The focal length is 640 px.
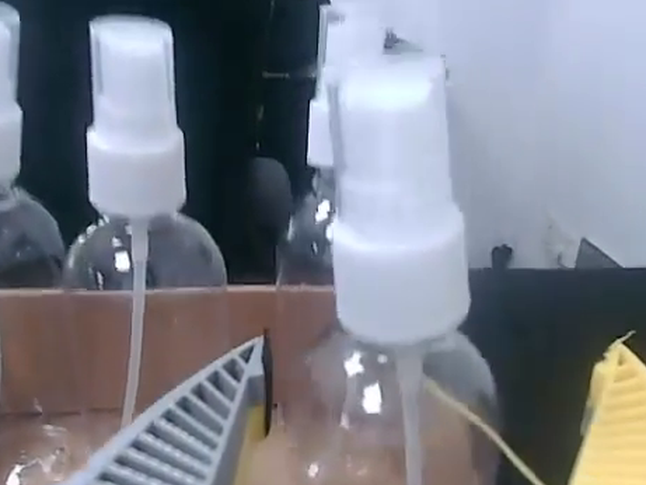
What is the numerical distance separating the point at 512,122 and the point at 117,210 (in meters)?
1.56

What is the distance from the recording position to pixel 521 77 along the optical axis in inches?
60.54

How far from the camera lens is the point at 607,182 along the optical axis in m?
1.23

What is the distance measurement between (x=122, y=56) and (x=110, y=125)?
17mm

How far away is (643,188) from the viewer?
1.11 m

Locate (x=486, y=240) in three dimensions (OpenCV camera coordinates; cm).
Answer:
(46.0, -0.6, 177.5)

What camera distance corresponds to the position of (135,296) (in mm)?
170

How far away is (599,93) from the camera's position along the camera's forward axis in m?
1.23

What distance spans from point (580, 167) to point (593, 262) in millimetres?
202

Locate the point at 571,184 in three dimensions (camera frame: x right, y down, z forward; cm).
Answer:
(53.7, -12.6, 136.9)

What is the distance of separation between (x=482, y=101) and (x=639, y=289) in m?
1.37

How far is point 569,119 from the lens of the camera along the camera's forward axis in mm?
1350

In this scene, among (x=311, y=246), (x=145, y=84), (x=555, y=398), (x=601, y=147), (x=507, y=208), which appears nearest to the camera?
(x=145, y=84)

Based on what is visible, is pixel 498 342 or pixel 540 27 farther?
pixel 540 27

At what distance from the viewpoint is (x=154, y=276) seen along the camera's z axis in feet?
0.55

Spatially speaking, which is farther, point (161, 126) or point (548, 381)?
point (548, 381)

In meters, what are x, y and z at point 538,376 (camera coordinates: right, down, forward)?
(0.106, 0.065, 0.311)

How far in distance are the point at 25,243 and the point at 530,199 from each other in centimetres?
149.6

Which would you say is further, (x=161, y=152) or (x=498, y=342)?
(x=498, y=342)

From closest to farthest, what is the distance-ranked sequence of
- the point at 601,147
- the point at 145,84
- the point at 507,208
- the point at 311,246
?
the point at 145,84 < the point at 311,246 < the point at 601,147 < the point at 507,208

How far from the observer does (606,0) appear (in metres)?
1.17

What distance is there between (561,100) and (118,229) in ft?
4.54

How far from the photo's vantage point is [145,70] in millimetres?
145
